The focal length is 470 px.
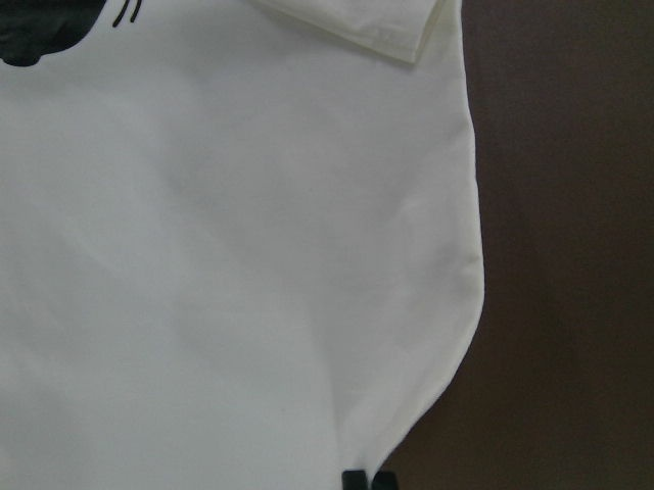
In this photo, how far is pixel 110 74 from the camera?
24.9 cm

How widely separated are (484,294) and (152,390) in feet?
0.55

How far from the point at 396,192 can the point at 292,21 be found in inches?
3.89

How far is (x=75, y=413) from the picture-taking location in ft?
0.80

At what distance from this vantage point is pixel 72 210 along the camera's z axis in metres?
0.25

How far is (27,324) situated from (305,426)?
6.29 inches

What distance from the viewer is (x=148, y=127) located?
0.24 metres

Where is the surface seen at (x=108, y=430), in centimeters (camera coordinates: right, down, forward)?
(-11.2, 9.5, 24.1)

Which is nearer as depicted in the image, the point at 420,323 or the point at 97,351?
the point at 420,323

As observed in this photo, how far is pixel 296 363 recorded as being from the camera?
0.22 m

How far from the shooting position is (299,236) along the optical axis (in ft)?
0.74

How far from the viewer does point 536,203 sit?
0.21 metres

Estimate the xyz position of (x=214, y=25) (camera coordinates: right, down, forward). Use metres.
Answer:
(-0.057, -0.110, 0.238)

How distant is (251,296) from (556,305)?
138 mm

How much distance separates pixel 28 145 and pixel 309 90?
15.9 centimetres

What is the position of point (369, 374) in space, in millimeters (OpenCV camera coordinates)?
(19, 60, 215)

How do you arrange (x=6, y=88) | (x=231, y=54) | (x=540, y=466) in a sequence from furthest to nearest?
1. (x=6, y=88)
2. (x=231, y=54)
3. (x=540, y=466)

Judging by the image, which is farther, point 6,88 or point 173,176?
point 6,88

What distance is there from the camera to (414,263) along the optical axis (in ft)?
0.70

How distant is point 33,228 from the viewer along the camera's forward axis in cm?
25.5

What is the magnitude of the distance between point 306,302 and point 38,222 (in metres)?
0.15

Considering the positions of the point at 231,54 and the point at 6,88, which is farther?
the point at 6,88

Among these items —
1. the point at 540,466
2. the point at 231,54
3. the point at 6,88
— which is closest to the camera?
the point at 540,466
